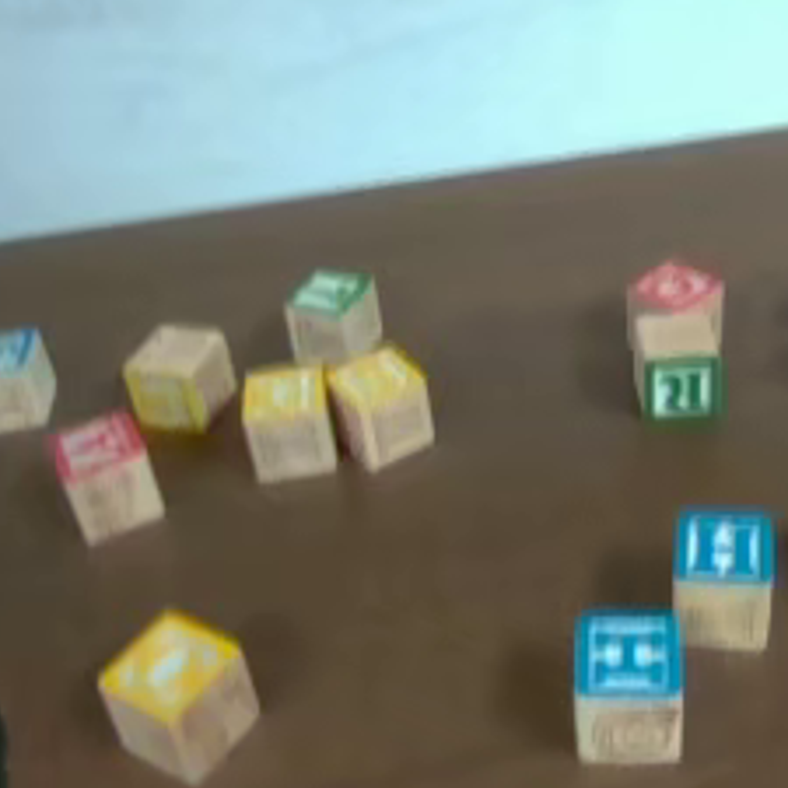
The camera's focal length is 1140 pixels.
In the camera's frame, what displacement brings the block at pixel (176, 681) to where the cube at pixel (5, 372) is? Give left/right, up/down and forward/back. 0.117 meters to the left, 0.084 meters up, 0.137 meters forward
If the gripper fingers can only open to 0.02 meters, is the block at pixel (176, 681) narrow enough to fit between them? nope
